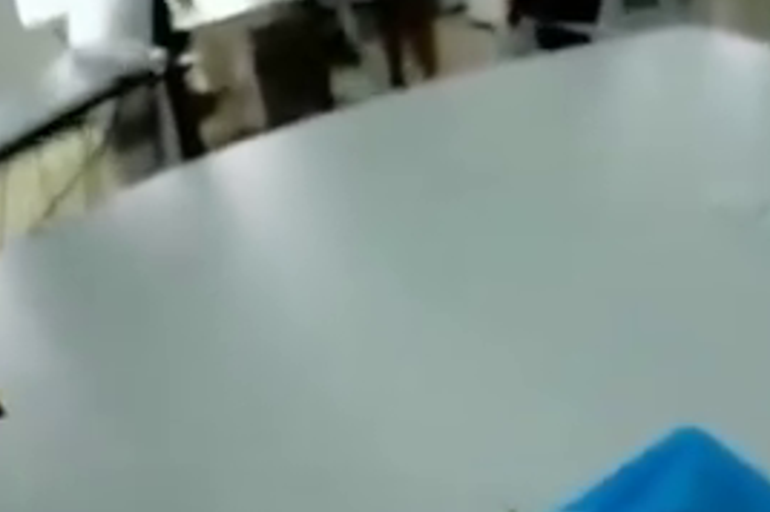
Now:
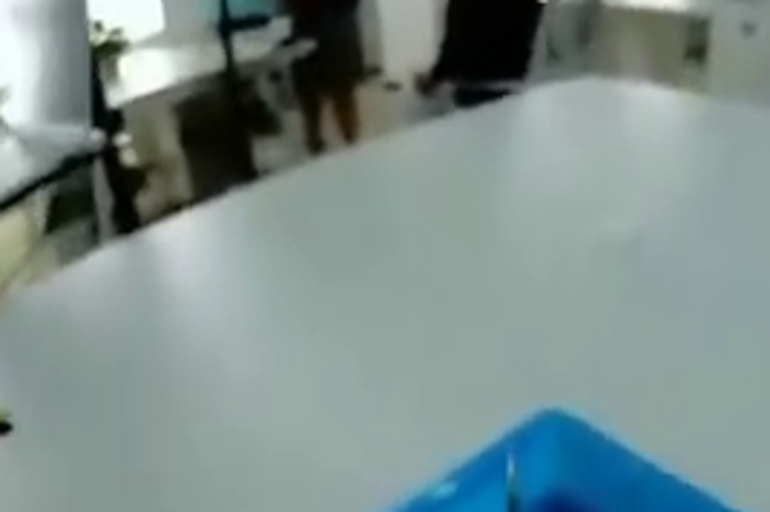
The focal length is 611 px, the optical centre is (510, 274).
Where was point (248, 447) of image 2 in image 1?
[300, 421]
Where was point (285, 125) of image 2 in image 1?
[365, 56]
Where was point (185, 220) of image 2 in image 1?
[248, 149]
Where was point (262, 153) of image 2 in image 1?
[340, 84]
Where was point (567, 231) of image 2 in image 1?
[676, 192]
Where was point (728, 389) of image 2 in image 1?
out of view
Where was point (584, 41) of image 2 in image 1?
out of view
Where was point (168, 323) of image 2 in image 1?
[220, 264]
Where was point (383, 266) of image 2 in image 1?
[469, 214]
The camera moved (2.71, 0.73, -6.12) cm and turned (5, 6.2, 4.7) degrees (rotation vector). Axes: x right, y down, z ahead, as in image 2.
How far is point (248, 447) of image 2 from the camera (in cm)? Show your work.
In image 1: (300, 421)
Lens distortion: too large to triangulate
Estimated depth ≈ 34.7 cm
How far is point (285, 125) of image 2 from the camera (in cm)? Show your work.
In image 1: (365, 56)
Lens distortion: too large to triangulate
Estimated depth ≈ 223.4 cm
